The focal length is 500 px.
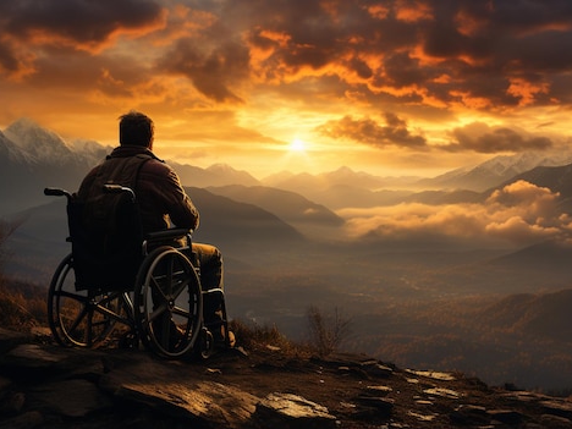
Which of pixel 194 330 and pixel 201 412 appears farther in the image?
pixel 194 330

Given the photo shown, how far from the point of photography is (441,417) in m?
5.97

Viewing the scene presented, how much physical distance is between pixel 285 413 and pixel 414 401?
2.63 metres

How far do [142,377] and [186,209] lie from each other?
182cm

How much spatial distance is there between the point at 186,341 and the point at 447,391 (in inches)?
158

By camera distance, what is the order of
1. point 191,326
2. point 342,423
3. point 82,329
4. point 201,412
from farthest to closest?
point 82,329
point 191,326
point 342,423
point 201,412

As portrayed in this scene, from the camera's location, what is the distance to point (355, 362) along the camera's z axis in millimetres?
8301

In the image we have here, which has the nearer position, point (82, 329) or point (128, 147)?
point (128, 147)

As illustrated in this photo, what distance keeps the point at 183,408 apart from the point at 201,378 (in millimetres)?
1107

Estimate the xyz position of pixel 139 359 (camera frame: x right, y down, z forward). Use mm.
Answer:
(-1552, 1545, 5282)

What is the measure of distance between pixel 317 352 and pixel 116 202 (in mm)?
5684

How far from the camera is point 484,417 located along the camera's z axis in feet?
19.5

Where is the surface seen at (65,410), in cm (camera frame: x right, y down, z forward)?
(-189, 168, 425)

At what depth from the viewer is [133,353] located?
17.9 ft

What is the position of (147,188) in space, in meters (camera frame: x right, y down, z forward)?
(-1.52, -0.28, 5.45)

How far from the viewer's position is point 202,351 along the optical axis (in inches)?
254

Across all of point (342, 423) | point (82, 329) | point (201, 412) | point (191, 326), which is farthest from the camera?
point (82, 329)

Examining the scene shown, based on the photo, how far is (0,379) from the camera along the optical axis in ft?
14.8

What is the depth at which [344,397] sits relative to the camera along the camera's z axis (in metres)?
6.28

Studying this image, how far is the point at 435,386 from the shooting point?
7.77 metres

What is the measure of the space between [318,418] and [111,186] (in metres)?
3.01

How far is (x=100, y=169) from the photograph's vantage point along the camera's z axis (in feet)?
18.4

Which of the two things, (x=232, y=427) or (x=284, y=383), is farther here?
(x=284, y=383)
